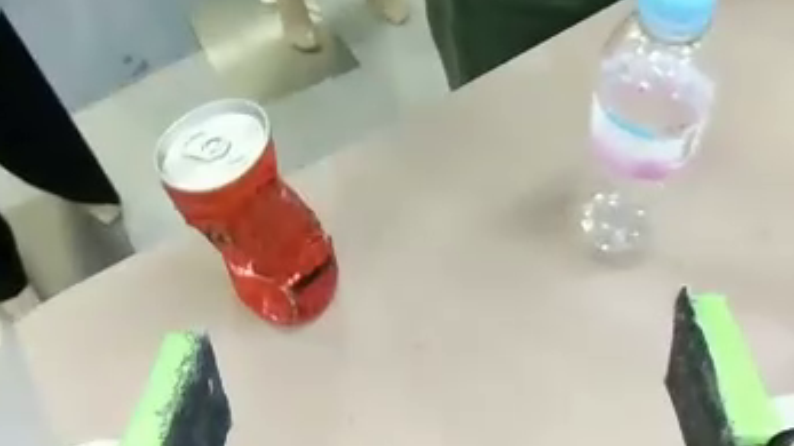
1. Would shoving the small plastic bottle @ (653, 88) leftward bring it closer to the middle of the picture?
yes
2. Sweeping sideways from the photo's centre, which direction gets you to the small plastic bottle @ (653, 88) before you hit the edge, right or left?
right
